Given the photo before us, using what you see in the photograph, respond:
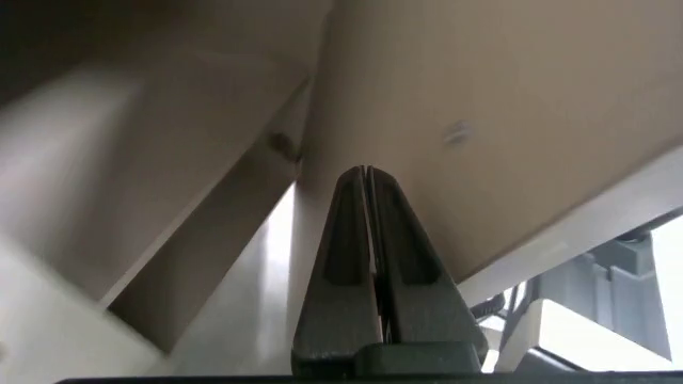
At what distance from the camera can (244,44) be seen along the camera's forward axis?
16.96 inches

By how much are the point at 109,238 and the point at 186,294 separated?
235 millimetres

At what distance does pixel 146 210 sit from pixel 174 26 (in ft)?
0.794

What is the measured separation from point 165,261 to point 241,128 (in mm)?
268

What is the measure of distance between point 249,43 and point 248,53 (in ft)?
0.042

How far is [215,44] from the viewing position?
1.393 ft

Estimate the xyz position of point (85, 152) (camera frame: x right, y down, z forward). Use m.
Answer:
(-0.233, -0.041, 0.318)

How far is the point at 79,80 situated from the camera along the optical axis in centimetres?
34.7

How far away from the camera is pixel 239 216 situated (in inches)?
23.66

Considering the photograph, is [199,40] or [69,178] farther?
[199,40]

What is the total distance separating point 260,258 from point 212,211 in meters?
0.218

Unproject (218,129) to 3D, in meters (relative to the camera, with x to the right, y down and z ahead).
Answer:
(-0.132, -0.073, 0.378)

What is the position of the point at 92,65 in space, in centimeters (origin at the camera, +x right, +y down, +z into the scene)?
(-25.8, -13.7, 36.0)

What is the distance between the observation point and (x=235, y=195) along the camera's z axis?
2.013 ft

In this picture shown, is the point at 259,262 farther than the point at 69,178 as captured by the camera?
Yes

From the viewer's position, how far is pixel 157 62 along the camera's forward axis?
390 millimetres

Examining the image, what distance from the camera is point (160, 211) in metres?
0.325

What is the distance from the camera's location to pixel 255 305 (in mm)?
721

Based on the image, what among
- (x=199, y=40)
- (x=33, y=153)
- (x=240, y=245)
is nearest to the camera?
(x=33, y=153)

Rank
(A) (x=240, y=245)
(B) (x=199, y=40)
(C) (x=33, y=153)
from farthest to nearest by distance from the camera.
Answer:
(A) (x=240, y=245) > (B) (x=199, y=40) > (C) (x=33, y=153)

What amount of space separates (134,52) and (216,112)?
0.370 feet

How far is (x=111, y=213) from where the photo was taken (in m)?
0.304
